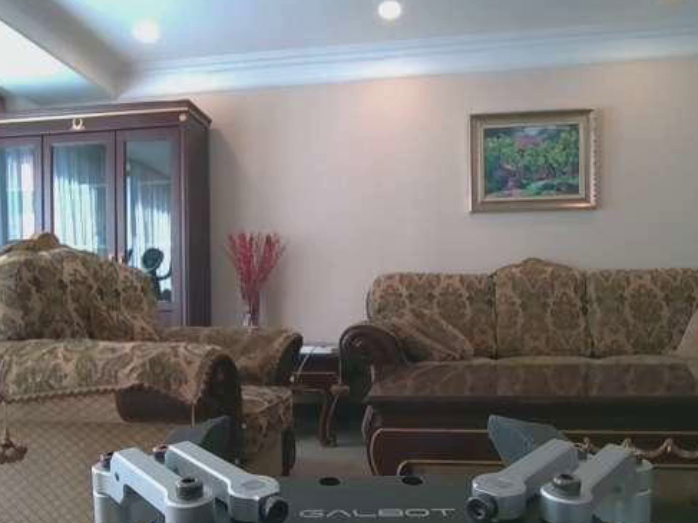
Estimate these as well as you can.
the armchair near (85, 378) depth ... 144 centimeters
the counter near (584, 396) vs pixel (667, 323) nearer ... the counter near (584, 396)
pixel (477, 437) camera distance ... 161 centimeters
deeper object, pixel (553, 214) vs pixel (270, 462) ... pixel (553, 214)
